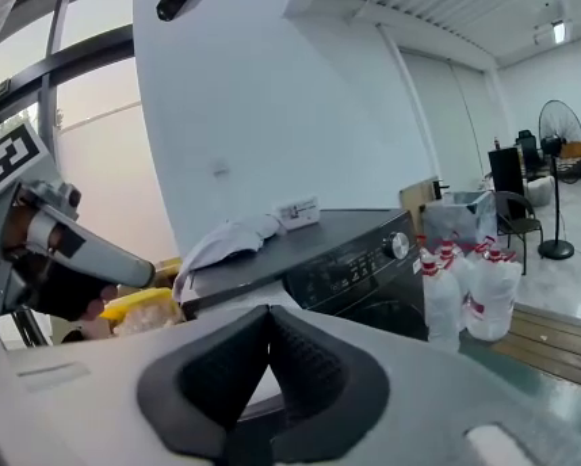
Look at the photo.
Depth-wise, the spot at (130, 226) exceeds the spot at (294, 343) by 114.1 cm.
The spot at (159, 167) appears at a camera distance of 98.2 cm.
As far as I can tell, the spot at (91, 228) is 112.4 cm from the camera.
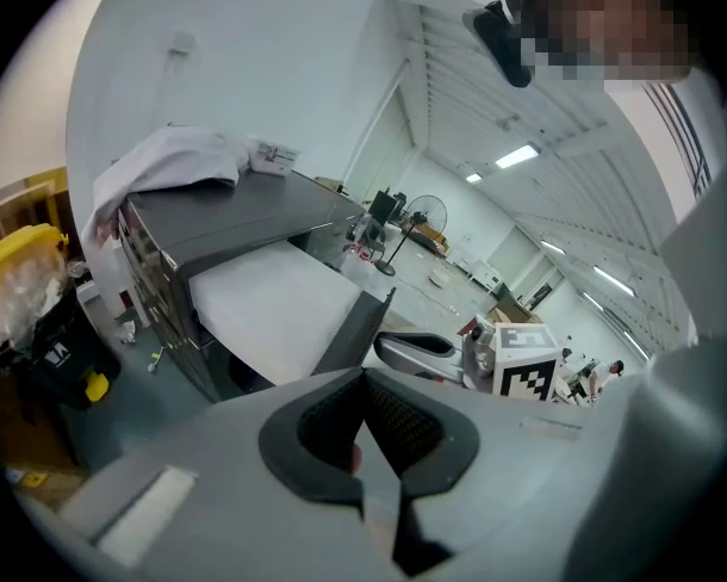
Depth-wise, the spot at (424, 168) exceeds the spot at (333, 144) by 307.3 cm.
The spot at (387, 134) appears at a camera distance of 236.9 cm.
As far as I can tell, the spot at (218, 354) is 22.6 cm from the camera.
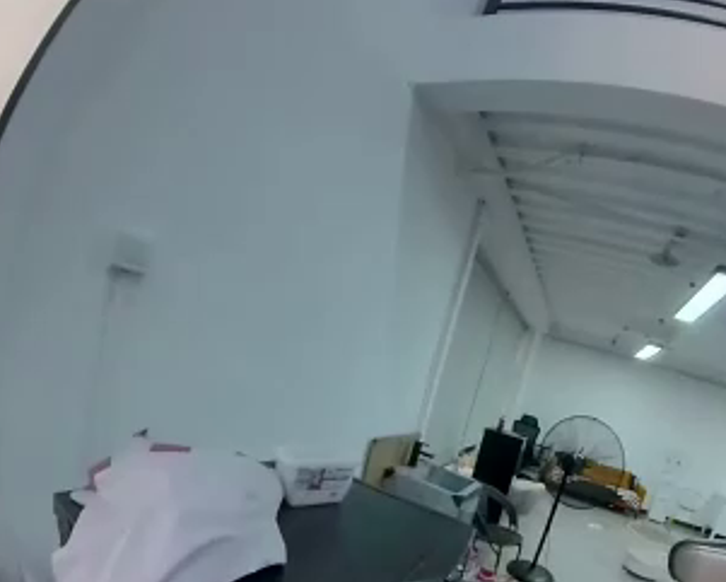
Depth-wise, the spot at (724, 312) exceeds the spot at (160, 476) by 212.8 cm.
The spot at (558, 409) appears at a camera distance of 473.8 cm.
As far as I can tell, the spot at (609, 474) is 401.1 cm from the camera.
